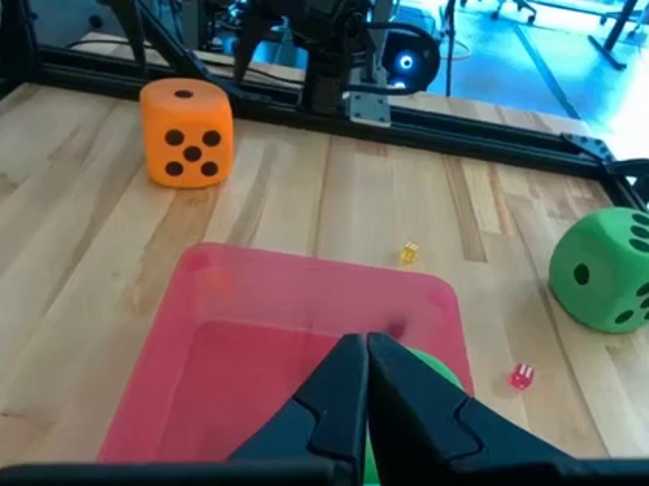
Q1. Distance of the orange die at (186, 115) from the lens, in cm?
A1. 44.9

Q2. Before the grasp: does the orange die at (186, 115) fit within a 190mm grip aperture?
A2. Yes.

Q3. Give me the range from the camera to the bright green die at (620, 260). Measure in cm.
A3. 39.2

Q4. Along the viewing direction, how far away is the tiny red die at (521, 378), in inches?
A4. 14.7

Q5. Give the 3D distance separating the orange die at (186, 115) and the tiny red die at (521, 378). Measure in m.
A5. 0.355

